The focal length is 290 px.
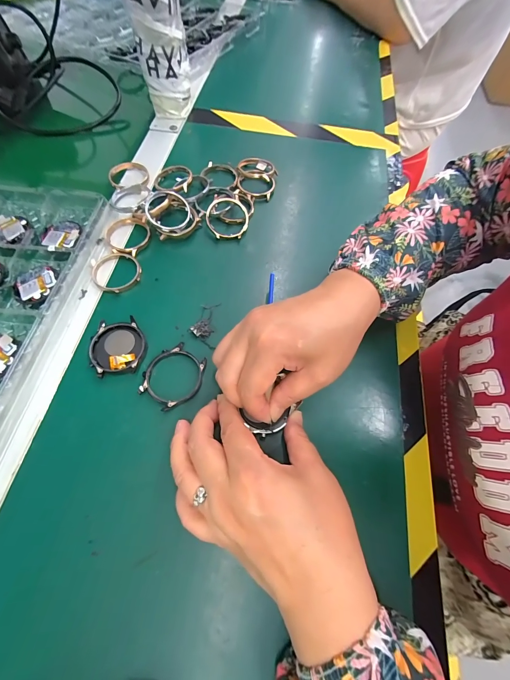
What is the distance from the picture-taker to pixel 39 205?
0.32 meters

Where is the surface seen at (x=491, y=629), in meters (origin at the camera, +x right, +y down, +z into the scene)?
(0.232, 0.283, 0.280)

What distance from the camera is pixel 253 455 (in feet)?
0.55

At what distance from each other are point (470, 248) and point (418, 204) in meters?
0.06

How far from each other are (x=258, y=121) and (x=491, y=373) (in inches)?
17.03

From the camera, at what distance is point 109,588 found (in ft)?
0.60

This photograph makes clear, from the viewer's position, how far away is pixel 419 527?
209 mm

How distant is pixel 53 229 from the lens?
29.9 centimetres

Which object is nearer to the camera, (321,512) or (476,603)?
(321,512)

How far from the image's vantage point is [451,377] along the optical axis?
228mm

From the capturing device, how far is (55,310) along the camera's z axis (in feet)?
0.87

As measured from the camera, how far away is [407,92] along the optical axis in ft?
2.47

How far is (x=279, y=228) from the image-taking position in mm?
325

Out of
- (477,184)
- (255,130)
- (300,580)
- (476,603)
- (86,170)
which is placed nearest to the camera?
(300,580)

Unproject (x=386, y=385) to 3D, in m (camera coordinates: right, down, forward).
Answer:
(0.201, 0.069, 0.438)

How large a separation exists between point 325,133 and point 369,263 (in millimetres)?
309

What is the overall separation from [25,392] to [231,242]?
0.23 meters

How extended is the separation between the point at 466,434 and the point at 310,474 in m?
0.12

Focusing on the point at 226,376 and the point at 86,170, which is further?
the point at 86,170

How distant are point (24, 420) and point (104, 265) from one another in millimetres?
154

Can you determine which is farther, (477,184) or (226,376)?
(477,184)

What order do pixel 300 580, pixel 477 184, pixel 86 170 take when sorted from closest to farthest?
pixel 300 580, pixel 477 184, pixel 86 170

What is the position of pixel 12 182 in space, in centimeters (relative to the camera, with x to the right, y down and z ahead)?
(-43.0, -27.9, 50.6)
